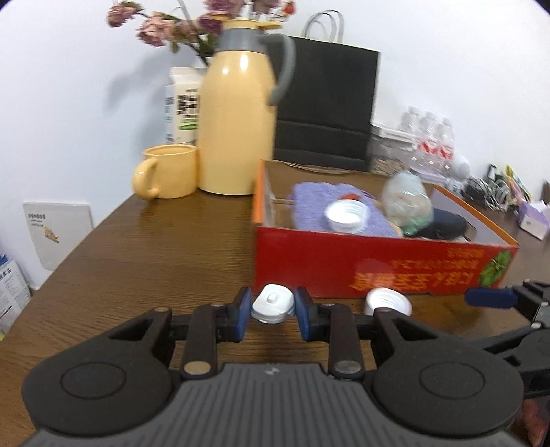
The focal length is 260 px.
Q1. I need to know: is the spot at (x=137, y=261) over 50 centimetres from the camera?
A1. No

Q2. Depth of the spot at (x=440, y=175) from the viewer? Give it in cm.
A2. 56.4 centimetres

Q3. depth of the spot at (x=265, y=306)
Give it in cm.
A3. 14.2 centimetres

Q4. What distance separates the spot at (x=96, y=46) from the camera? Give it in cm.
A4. 46.9 centimetres

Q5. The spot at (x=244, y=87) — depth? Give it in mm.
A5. 355 millimetres

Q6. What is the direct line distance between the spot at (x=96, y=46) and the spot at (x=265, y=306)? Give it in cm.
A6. 84.8 centimetres

